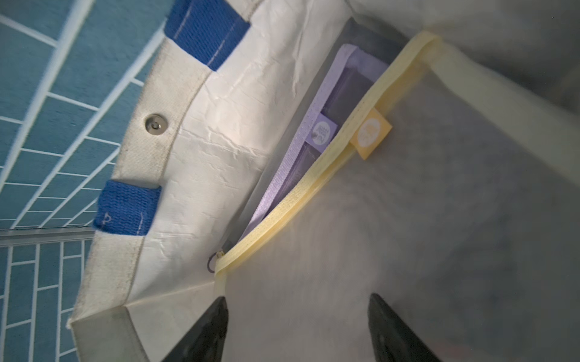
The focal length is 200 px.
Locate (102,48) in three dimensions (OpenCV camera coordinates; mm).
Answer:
(-146, -100, 157)

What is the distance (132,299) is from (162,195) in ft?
0.282

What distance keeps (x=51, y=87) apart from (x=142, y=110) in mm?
112

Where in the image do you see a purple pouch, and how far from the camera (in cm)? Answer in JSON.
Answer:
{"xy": [323, 133], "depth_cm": 13.9}

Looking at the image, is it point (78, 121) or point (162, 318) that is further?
point (78, 121)

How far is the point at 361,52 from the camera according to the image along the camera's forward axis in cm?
12.0

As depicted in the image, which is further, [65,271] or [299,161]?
[65,271]

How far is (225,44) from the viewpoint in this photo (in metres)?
0.129

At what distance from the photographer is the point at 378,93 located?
109mm

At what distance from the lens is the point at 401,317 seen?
0.106 meters

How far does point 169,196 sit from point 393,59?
7.34 inches

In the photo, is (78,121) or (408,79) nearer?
(408,79)

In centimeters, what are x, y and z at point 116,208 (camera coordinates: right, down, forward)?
(-13.1, 1.5, 15.1)

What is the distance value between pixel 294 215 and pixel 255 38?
0.116 metres

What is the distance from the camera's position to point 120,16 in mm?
141

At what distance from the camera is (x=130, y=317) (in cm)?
16.4

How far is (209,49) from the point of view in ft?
0.423

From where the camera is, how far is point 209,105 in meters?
0.161
